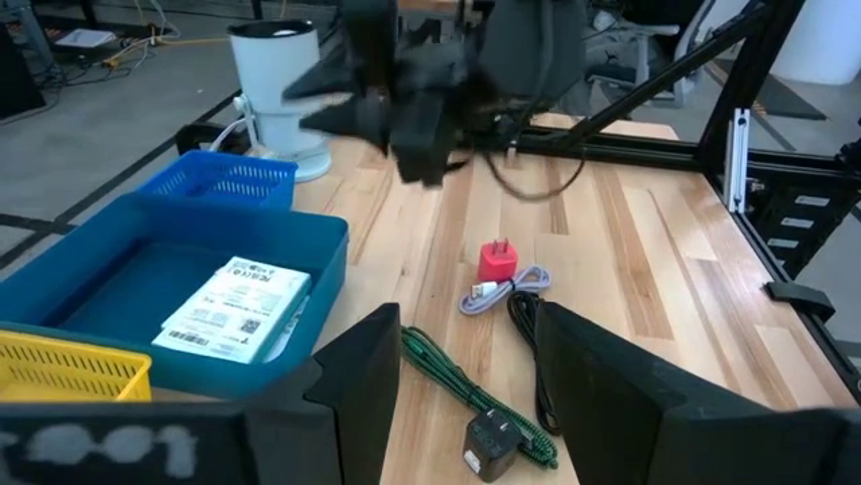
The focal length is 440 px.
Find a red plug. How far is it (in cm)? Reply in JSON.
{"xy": [498, 260], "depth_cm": 44.8}
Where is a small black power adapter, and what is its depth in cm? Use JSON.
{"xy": [494, 437], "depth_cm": 30.0}
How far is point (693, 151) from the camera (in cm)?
71.4
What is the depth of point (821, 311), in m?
0.459
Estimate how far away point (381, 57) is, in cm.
28.4
